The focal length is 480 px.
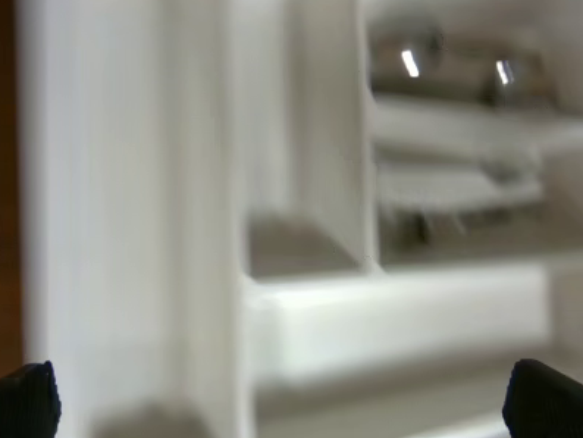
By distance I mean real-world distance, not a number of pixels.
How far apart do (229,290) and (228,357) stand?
0.126 feet

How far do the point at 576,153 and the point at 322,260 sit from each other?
0.884ft

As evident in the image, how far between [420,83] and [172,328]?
0.244 meters

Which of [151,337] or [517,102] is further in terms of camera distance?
[517,102]

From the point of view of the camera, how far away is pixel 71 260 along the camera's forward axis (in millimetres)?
252

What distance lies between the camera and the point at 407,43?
348mm

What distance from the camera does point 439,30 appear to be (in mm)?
363

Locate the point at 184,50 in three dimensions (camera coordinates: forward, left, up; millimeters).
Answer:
(284, 64, 100)

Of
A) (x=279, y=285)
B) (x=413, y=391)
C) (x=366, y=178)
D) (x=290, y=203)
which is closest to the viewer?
(x=279, y=285)

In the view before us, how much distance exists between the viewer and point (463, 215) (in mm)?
370

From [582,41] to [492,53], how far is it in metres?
0.084

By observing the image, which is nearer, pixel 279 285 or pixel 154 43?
pixel 279 285

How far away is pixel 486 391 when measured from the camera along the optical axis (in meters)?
0.366

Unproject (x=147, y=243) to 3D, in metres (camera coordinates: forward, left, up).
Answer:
(0.272, 0.083, -0.014)

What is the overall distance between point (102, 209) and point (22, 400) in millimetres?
192

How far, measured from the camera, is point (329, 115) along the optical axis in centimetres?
29.9

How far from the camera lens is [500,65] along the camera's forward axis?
0.393m

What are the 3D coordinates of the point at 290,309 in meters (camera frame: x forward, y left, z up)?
(0.302, 0.001, -0.057)

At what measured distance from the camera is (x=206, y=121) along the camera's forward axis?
28.8 cm

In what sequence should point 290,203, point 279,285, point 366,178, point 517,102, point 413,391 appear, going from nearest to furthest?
point 279,285 < point 366,178 < point 290,203 < point 413,391 < point 517,102

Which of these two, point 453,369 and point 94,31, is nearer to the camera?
point 94,31

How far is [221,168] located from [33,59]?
0.112 metres

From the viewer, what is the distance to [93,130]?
0.261m
